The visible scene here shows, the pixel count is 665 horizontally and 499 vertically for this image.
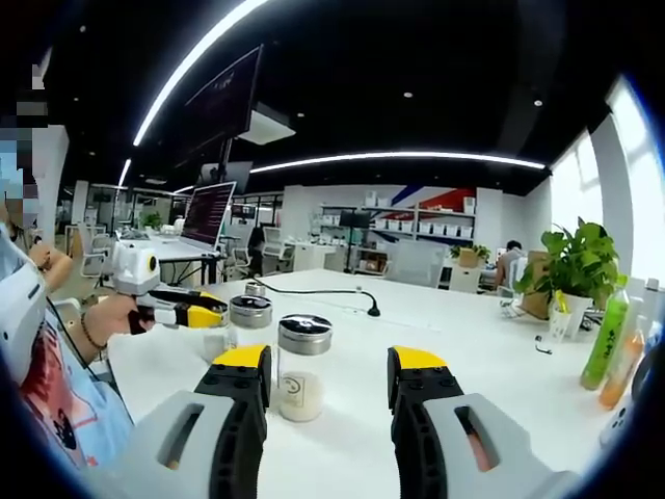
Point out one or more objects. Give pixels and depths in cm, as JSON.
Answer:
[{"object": "wider lidded jar", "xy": [303, 366], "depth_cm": 18.5}, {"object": "bottle", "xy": [249, 312], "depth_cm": 22.9}]

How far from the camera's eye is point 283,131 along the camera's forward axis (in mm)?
3058

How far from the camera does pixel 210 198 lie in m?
0.730

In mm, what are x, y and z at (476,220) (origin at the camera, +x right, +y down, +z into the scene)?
(3280, -635, 4112)

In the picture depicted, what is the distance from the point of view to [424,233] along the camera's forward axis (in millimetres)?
4719

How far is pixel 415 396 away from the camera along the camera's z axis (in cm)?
6.4

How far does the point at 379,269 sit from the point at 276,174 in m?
3.640

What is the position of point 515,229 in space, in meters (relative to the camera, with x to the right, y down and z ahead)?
(4.174, -0.448, 3.607)

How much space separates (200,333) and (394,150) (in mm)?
4273

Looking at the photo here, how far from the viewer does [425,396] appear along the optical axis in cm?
6.2

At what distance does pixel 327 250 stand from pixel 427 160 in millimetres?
2908

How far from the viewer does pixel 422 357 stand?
0.091 meters

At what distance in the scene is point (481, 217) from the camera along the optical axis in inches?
159.80

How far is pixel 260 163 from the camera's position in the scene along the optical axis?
4.593 m

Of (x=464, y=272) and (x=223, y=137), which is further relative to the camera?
(x=464, y=272)

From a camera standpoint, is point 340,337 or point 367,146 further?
point 367,146

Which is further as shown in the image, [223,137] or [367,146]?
[367,146]

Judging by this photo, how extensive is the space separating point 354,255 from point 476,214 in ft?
10.073
